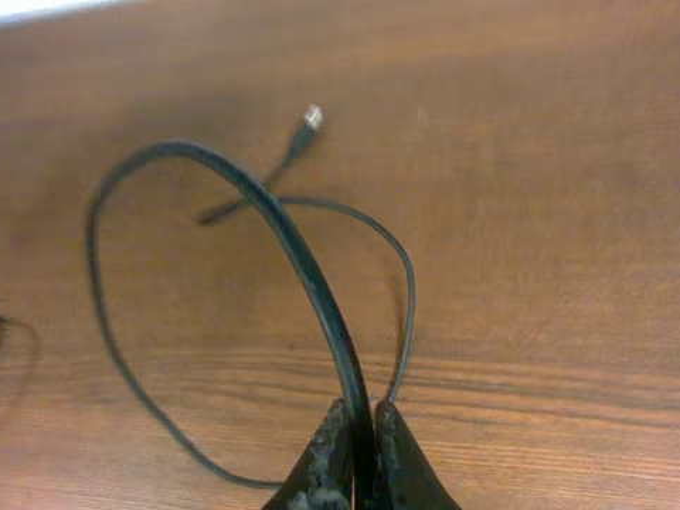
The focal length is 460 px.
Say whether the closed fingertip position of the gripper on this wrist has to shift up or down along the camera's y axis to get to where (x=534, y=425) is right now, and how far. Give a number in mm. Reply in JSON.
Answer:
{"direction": "down", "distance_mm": 66}

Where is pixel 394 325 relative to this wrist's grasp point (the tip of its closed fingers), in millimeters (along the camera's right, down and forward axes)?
(31, 12, 212)

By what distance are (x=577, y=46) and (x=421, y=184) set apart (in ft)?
0.530

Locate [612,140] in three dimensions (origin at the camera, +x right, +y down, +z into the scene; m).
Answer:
(0.188, -0.079, 0.303)

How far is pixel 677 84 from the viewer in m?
0.303

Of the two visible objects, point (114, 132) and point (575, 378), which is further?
point (114, 132)

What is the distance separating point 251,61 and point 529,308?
12.85 inches

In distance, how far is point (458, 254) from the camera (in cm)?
31.0

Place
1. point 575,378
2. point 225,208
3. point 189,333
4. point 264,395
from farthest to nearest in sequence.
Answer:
point 225,208, point 189,333, point 264,395, point 575,378

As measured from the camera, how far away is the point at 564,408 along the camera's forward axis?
260 millimetres

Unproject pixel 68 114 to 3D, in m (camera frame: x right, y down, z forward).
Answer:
(-0.273, -0.142, 0.478)

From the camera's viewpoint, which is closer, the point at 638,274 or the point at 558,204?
the point at 638,274

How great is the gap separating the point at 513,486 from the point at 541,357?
0.076 metres

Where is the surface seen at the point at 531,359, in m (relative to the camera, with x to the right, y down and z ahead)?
(0.118, 0.064, 0.274)

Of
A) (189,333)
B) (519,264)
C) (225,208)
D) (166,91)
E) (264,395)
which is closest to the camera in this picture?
(519,264)

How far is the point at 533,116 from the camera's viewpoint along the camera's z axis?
1.074 ft

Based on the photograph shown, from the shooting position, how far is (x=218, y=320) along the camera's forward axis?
34.8 cm

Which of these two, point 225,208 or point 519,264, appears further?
point 225,208

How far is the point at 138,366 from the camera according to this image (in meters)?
0.355

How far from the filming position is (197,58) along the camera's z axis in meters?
0.451

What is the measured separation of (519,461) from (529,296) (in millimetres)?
98

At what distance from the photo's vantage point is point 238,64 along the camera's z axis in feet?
1.419

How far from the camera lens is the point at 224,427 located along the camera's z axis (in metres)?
0.319

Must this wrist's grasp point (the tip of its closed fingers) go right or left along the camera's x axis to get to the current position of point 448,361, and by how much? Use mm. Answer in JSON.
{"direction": "right", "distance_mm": 63}

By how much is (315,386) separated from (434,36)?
295mm

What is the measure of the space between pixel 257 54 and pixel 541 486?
41.0cm

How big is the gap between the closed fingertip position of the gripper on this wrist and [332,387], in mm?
218
